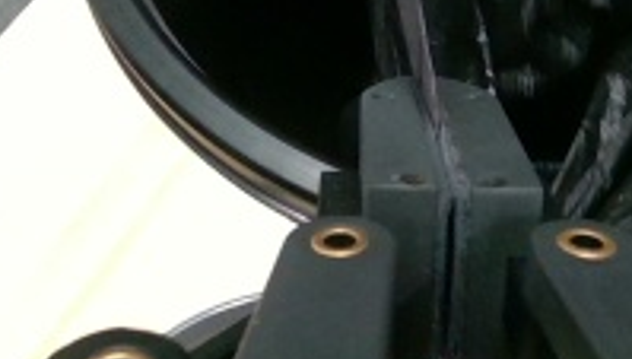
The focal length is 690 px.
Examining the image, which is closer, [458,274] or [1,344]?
[458,274]

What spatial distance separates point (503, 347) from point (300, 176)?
51 millimetres

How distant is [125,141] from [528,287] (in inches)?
15.72

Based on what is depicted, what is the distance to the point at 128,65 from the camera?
0.149 m

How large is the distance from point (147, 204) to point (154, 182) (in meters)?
0.014

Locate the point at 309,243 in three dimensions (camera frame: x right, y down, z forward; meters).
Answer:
(-0.001, 0.007, 0.080)

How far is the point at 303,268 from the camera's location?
75 millimetres

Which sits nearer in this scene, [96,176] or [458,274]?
[458,274]

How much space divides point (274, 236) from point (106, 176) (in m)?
0.115

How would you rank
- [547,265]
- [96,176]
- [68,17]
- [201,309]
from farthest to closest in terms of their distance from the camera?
[68,17] → [96,176] → [201,309] → [547,265]

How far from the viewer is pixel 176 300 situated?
0.407 m

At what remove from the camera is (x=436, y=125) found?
111 millimetres

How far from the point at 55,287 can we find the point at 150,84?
0.310 m

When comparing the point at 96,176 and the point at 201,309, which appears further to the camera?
the point at 96,176

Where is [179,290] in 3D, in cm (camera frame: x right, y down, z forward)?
(-7.7, 6.4, 40.9)

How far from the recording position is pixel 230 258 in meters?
0.410

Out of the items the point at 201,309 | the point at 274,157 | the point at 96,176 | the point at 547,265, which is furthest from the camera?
the point at 96,176

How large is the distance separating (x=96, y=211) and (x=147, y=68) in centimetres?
30.7

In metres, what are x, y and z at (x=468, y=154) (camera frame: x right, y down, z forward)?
(0.022, -0.004, 0.098)

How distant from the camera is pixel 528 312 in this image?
3.18 inches

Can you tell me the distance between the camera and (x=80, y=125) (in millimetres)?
456

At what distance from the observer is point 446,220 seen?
9.1 cm

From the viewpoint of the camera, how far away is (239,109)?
14.2cm
